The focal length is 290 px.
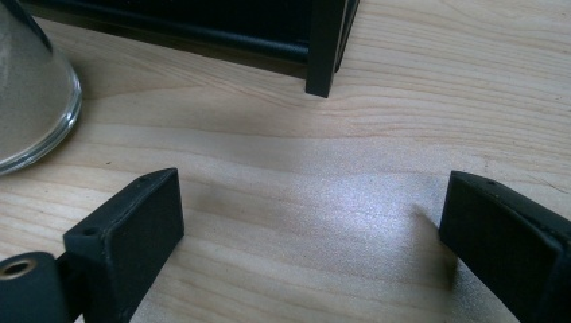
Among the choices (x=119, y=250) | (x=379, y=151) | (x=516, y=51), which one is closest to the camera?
(x=119, y=250)

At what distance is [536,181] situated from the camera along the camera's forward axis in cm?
14.2

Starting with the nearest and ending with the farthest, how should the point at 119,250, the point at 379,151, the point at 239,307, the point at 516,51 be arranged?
the point at 119,250 → the point at 239,307 → the point at 379,151 → the point at 516,51

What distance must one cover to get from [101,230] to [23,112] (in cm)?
10.8

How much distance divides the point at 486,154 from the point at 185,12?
163mm

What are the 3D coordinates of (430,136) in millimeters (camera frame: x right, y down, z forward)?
(77, -14, 154)

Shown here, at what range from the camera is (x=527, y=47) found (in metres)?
0.179

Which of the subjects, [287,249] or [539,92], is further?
[539,92]

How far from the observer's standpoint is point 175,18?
0.130 metres

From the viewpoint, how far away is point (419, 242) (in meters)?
0.132

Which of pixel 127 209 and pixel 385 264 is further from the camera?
pixel 385 264

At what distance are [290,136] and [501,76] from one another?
0.130 metres

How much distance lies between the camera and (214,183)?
146mm

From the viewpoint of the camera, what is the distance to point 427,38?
18.4cm

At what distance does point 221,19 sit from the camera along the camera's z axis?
5.09 inches

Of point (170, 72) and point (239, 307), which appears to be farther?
point (170, 72)

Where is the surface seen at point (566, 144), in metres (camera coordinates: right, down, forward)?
(0.146, -0.009, 0.150)

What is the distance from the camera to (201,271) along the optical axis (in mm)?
129

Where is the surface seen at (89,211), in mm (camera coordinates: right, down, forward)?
(-94, 24, 140)

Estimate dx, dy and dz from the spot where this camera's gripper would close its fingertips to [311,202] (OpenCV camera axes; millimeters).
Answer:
(4, 11, 29)

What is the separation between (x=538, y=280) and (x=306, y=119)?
11.7 cm

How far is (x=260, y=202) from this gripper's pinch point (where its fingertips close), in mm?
37

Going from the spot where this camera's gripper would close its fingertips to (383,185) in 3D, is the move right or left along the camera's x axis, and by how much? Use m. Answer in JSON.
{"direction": "right", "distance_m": 0.040}

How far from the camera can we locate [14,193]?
144 mm

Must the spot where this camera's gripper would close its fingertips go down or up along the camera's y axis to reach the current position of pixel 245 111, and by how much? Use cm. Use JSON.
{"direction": "up", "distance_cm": 3.7}

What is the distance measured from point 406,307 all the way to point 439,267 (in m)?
0.024

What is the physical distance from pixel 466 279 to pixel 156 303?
0.133 metres
